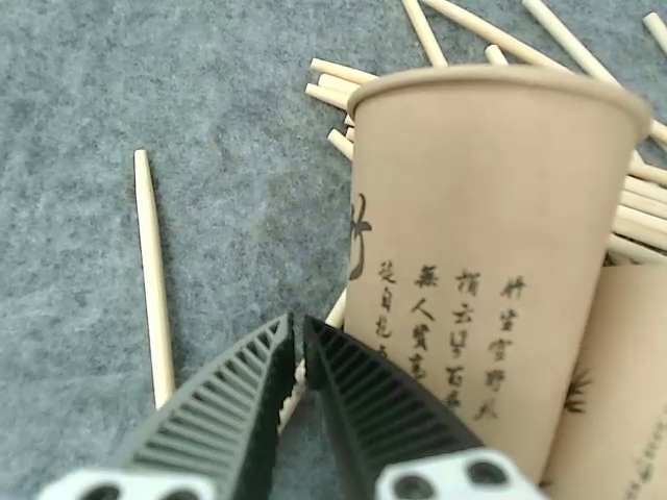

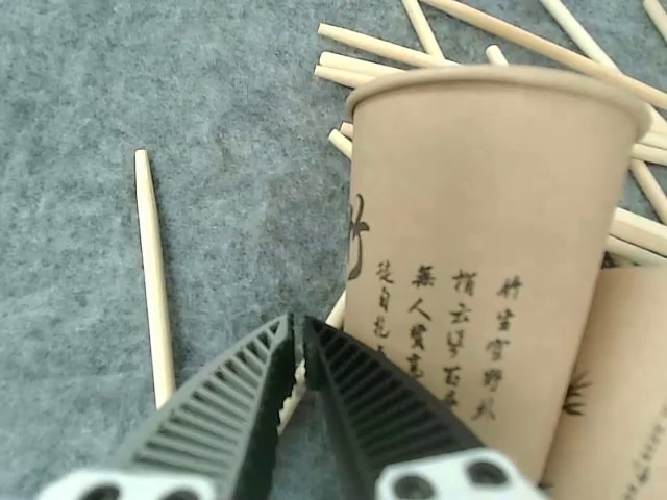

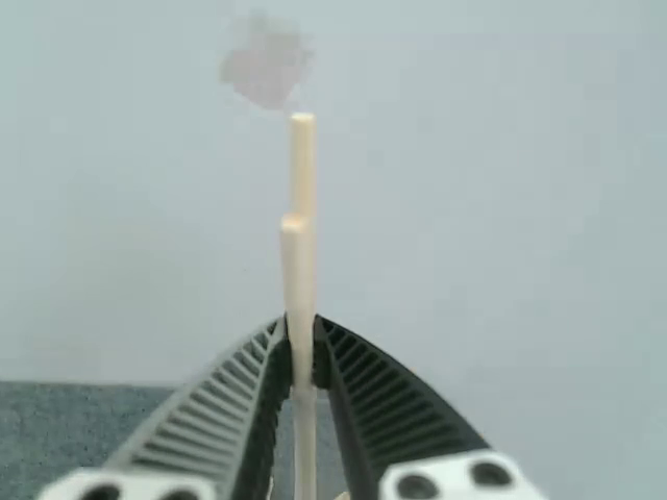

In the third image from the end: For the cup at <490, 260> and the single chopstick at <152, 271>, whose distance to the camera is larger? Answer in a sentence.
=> I think the single chopstick.
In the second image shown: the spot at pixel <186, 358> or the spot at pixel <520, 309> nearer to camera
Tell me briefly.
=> The spot at pixel <520, 309>.
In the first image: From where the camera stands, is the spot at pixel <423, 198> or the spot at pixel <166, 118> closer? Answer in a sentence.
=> The spot at pixel <423, 198> is in front.
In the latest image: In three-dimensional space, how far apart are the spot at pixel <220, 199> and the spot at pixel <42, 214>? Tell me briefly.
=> ~13.6 cm
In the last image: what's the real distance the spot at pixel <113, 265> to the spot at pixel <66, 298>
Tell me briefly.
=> About 5.8 cm.
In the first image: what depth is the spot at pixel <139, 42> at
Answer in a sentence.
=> The camera is 17.1 cm from the spot at pixel <139, 42>.
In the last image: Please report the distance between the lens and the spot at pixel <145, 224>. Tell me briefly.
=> Roughly 39.2 cm.
